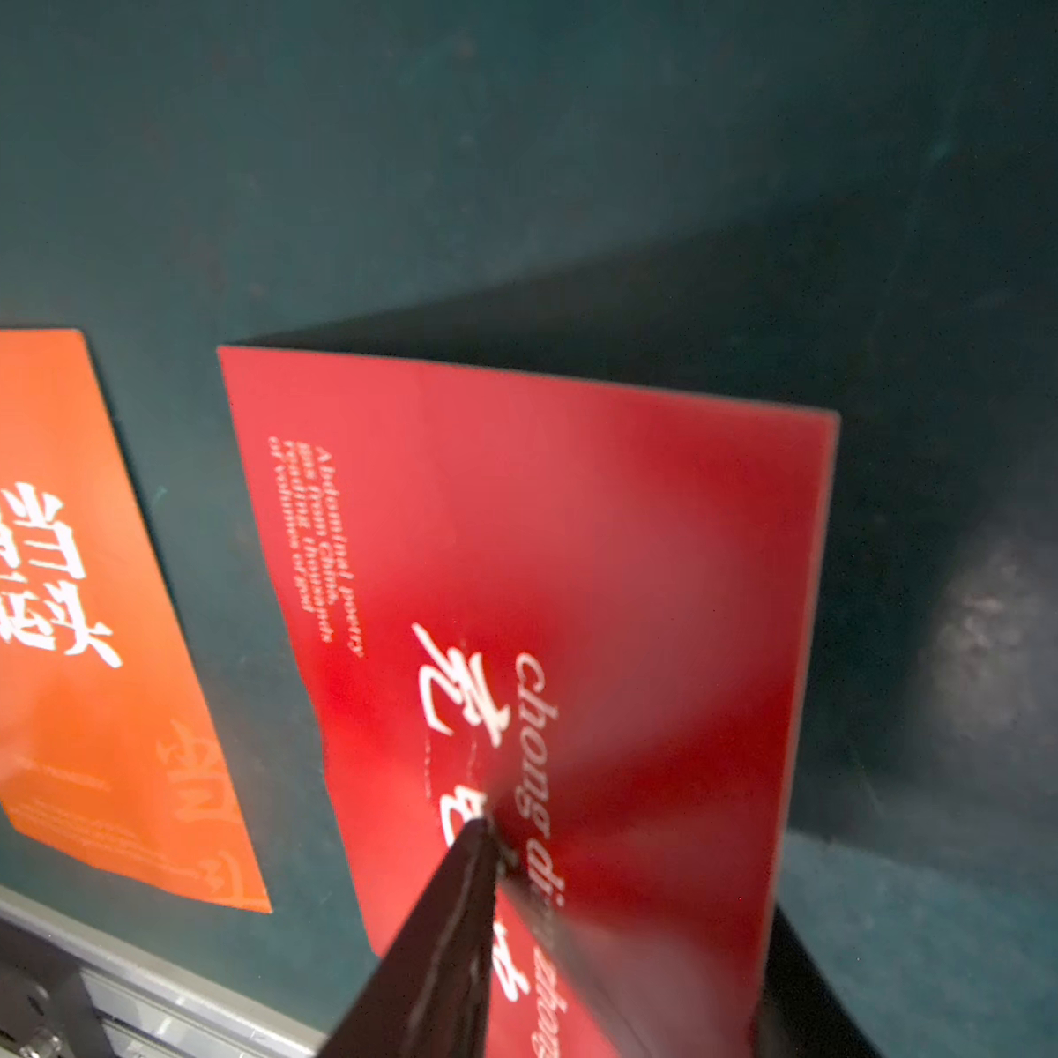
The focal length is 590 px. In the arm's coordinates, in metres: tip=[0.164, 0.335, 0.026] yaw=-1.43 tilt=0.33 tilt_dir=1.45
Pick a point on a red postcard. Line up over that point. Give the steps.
Red postcard: pixel (544, 513)
Where the gripper would land: (577, 861)
Offset right in the picture ≈ -0.003 m
Offset up in the picture ≈ 0.057 m
Picture right, in the arm's axes = (cos(yaw), sin(yaw)) = (cos(-1.43), sin(-1.43)) = (0.140, -0.990)
Picture up, in the arm's axes = (-sin(yaw), cos(yaw)) = (0.990, 0.140)
Move = offset right × picture right + offset up × picture up = -0.003 × (0.140, -0.990) + 0.057 × (0.990, 0.140) = (0.056, 0.011) m
Goal = tip + move = (0.164, 0.335) + (0.056, 0.011) = (0.220, 0.346) m
Length of the move = √(0.056² + 0.011²) = 0.057 m
Lined up already (within 0.02 m)? 0.057 ≥ 0.02, so no
